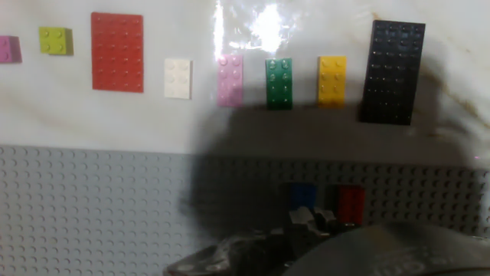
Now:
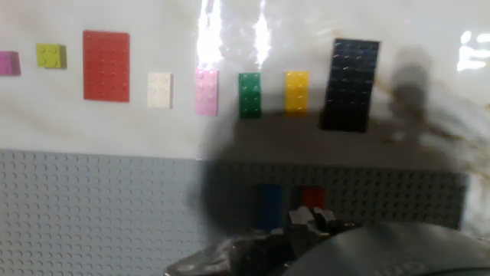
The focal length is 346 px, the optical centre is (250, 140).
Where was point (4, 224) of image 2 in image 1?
out of view
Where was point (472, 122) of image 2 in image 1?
out of view
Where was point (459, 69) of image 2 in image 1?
out of view
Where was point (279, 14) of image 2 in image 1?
out of view
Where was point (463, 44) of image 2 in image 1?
out of view
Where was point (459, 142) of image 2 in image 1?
out of view
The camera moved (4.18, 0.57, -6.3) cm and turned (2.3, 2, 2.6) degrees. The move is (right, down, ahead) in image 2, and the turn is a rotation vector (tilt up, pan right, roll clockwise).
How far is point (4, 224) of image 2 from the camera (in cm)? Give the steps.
Same point in image 1: out of view, so can't triangulate
Depth ≈ 29.6 cm
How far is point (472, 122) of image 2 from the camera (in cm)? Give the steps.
Same point in image 1: out of view, so can't triangulate
Depth ≈ 29.9 cm
